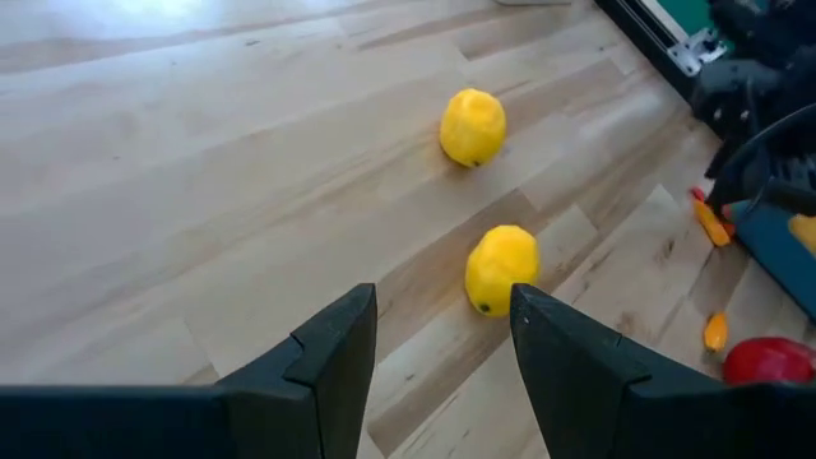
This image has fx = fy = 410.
How far must I push the gripper forward so the fingertips line up with the lemon at <502, 260>? A rough figure will do. 15 cm.
How far left/right, up/down and in/out from the fingertips is the red fruit at <766, 358>? A rough figure will do. Right by 28 cm / down by 15 cm / forward by 18 cm.
So is the lemon at <502, 260> left of the fingers, or right of them? Right.
